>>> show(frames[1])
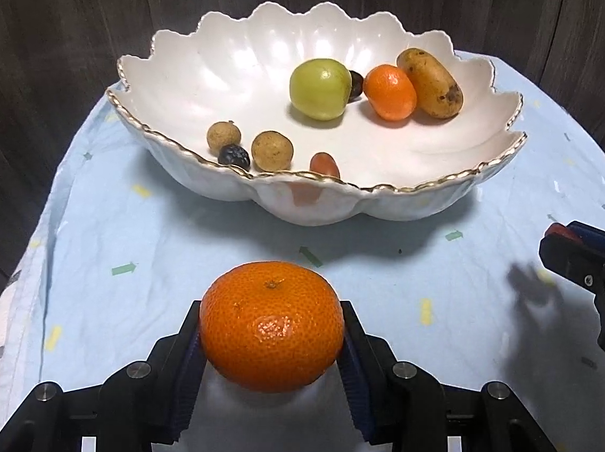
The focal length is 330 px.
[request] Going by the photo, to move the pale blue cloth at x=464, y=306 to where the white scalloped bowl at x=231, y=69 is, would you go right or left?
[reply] left
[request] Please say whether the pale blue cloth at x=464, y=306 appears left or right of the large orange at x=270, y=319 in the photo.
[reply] right
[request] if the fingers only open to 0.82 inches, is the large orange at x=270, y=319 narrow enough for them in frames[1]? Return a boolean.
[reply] false
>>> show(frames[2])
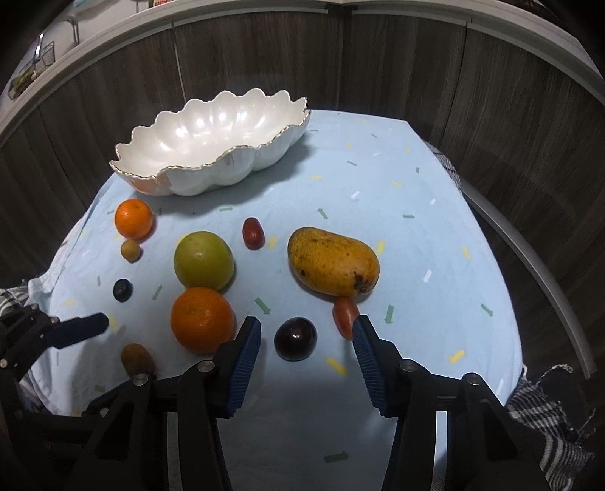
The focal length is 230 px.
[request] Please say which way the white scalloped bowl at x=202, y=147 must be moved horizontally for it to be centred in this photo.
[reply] right
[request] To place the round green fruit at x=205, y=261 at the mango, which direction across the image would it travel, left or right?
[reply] right
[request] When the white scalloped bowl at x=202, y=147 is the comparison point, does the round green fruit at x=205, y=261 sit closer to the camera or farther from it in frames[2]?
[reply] closer
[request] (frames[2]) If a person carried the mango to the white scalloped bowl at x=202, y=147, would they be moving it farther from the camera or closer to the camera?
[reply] farther
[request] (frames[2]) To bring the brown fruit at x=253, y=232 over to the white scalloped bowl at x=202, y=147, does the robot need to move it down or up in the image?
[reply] up
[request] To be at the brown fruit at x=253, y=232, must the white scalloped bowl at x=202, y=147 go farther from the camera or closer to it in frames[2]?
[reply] closer
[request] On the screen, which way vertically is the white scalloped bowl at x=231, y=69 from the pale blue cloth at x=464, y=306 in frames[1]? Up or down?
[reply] up
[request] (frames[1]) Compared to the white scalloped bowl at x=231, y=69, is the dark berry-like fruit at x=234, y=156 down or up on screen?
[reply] down
